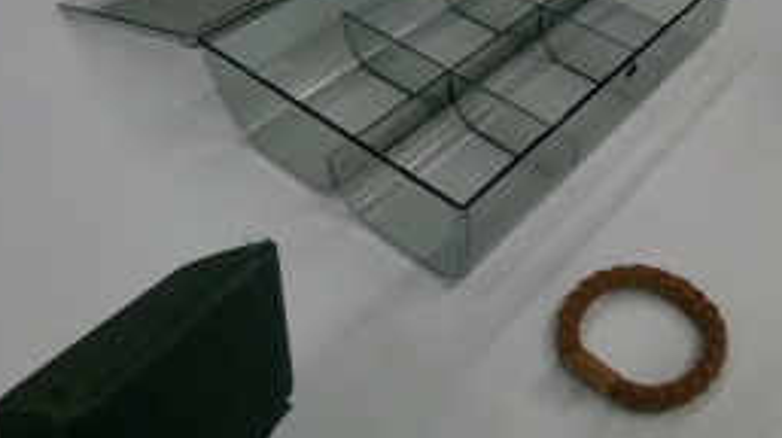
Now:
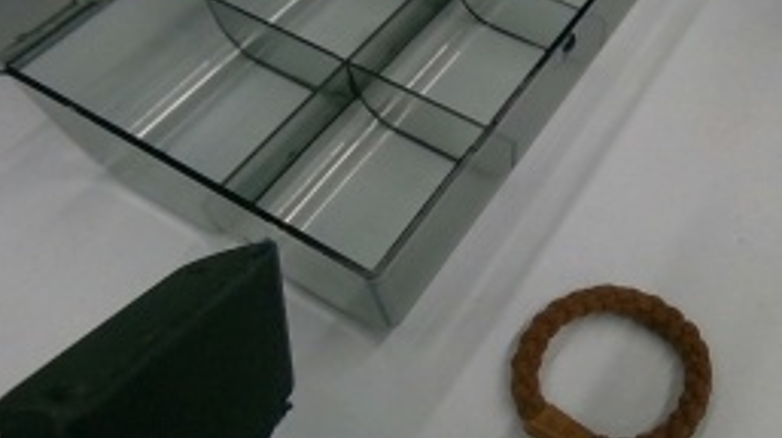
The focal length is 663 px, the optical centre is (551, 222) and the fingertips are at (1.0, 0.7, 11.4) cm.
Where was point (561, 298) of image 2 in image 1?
[605, 270]
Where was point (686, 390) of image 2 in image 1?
[703, 354]
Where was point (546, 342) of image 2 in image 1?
[588, 303]
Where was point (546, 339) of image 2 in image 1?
[588, 300]
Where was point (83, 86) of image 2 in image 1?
[253, 62]
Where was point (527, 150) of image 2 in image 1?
[584, 161]
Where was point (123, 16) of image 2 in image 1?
[284, 19]
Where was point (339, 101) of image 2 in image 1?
[433, 107]
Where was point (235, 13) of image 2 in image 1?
[365, 29]
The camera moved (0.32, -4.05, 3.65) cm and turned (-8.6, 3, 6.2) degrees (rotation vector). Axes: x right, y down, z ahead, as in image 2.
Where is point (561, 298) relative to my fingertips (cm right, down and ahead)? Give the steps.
Same point in image 1: (605, 270)
Lens distortion: small
With the camera's turn undone = (605, 270) rotated by (8.6, -3, -6.2) degrees = (570, 166)
Parallax in y = 166 - 298 = -132 px
Pixels from centre = 166 - 222 = -56 px
Depth = (focal length * move down - pixels from centre * move ahead) / parallax = (663 * (-4.05) - (-56) * 3.65) / (-132) = (-2685.15 - (-204.4)) / (-132) = -2480.75 / (-132) = 18.8 cm
Right of the camera = (x - centre x) * depth / focal length = (561 - 551) * 18.8 / 663 = 0.3 cm
Down from the camera = (y - centre y) * depth / focal length = (298 - 222) * 18.8 / 663 = 2.2 cm
Offset = (right, down, depth) - fingertips = (0.3, 2.2, 18.8) - (1.0, 0.7, 11.4) = (-0.7, 1.5, 7.4) cm
Between the fingers? no
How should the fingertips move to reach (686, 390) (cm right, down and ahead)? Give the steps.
Same point in image 1: (703, 354)
Lens distortion: small
With the camera's turn undone = (703, 354) rotated by (8.6, -3, -6.2) degrees = (672, 237)
Parallax in y = 237 - 390 = -153 px
Pixels from centre = 237 - 222 = 15 px
Depth = (focal length * move down - pixels from centre * move ahead) / parallax = (663 * (-4.05) - 15 * 3.65) / (-153) = (-2685.15 - 54.75) / (-153) = -2739.9 / (-153) = 17.9 cm
Right of the camera = (x - centre x) * depth / focal length = (686 - 551) * 17.9 / 663 = 3.6 cm
Down from the camera = (y - centre y) * depth / focal length = (390 - 222) * 17.9 / 663 = 4.5 cm
Offset = (right, down, depth) - fingertips = (3.6, 4.5, 17.9) - (1.0, 0.7, 11.4) = (2.6, 3.8, 6.5) cm
Between the fingers? no
